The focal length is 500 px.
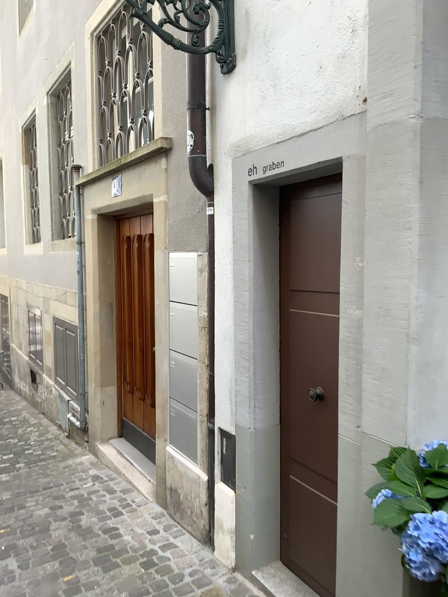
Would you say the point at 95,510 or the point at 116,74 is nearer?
the point at 95,510

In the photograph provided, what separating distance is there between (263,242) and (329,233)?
1.26 feet

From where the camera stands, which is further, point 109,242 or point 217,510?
point 109,242

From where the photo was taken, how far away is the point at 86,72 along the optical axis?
474cm

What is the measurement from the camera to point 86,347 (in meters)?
4.75

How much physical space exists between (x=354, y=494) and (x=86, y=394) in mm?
3534

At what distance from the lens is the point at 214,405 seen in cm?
276

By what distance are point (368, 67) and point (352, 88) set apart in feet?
0.31

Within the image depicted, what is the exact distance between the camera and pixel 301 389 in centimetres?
237

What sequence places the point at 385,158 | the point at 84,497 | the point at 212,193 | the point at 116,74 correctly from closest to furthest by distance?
the point at 385,158 < the point at 212,193 < the point at 84,497 < the point at 116,74

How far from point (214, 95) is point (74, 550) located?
8.79 feet

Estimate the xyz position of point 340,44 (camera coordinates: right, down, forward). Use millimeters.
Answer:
(413, -901, 1783)

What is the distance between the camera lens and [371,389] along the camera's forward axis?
1716 millimetres

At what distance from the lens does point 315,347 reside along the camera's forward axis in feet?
7.41

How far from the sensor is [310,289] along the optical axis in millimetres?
2268

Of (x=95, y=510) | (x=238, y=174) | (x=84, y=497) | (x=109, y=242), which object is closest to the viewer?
(x=238, y=174)

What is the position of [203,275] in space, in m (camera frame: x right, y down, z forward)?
(-0.12, -0.12, 2.80)

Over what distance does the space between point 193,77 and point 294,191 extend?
0.79m

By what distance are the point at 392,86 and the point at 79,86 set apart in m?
4.08

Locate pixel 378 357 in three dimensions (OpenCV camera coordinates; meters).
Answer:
(0.52, 0.20, 1.68)

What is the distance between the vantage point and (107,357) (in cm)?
466

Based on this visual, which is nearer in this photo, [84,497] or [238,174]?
[238,174]

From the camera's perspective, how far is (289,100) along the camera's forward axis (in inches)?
80.9
